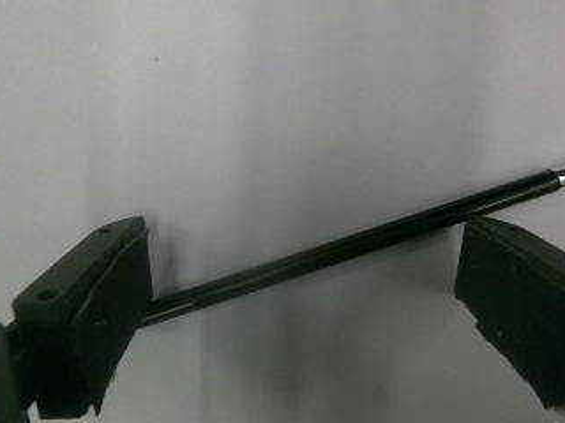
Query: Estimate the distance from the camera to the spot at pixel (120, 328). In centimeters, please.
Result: roughly 7.2 centimeters
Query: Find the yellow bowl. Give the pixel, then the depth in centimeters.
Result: not in this picture
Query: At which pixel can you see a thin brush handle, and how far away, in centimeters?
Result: (352, 245), 9.9 centimeters
